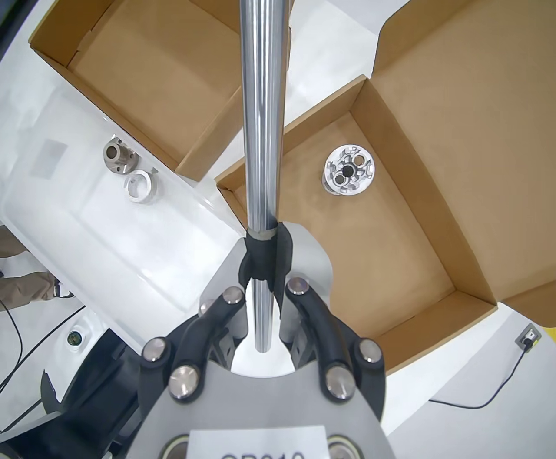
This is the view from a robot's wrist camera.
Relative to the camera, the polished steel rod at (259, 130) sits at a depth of 0.082 metres.
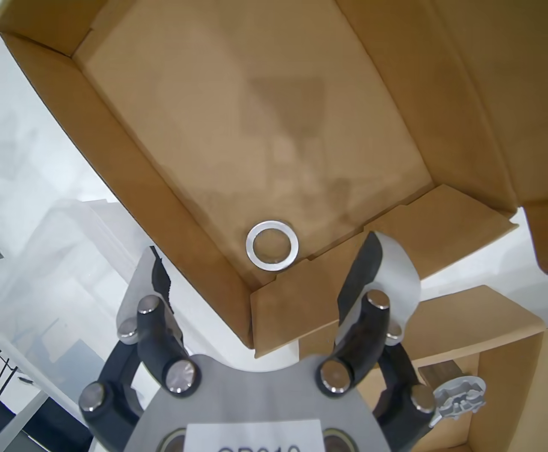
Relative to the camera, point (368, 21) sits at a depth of 0.131 metres.
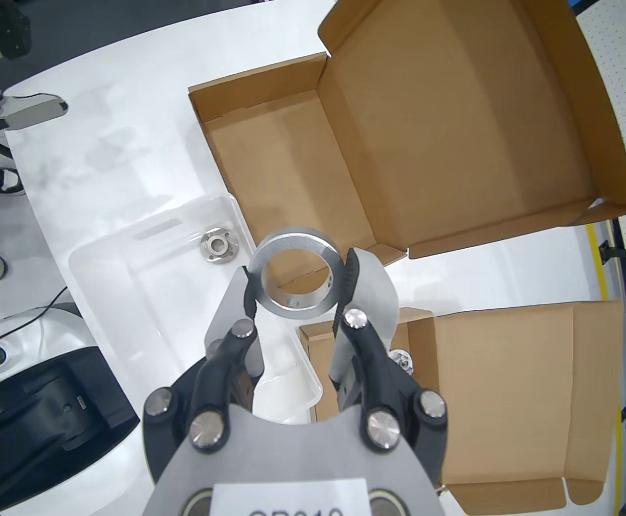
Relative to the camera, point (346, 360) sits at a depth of 0.085 metres.
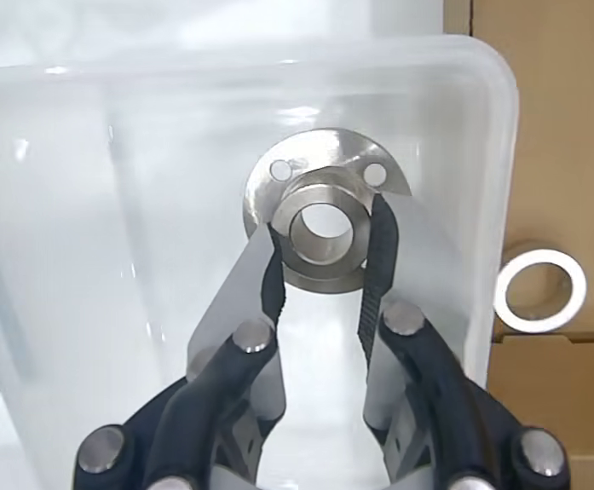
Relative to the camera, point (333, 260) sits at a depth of 0.132 metres.
